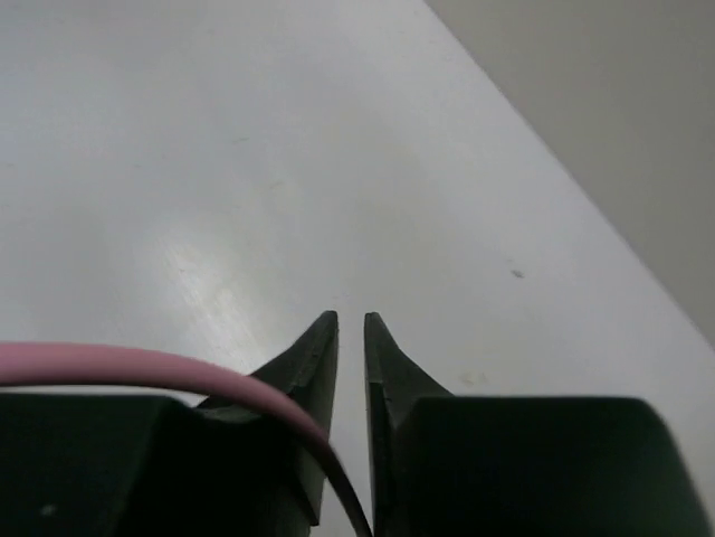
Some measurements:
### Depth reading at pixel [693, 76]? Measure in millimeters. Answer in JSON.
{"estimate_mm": 366}

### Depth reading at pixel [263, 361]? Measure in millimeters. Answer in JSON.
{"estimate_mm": 379}

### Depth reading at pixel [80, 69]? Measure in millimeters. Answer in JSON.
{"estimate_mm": 453}

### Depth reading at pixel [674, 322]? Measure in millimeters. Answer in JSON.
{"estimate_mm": 471}

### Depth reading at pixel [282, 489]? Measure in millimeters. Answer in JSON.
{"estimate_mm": 60}

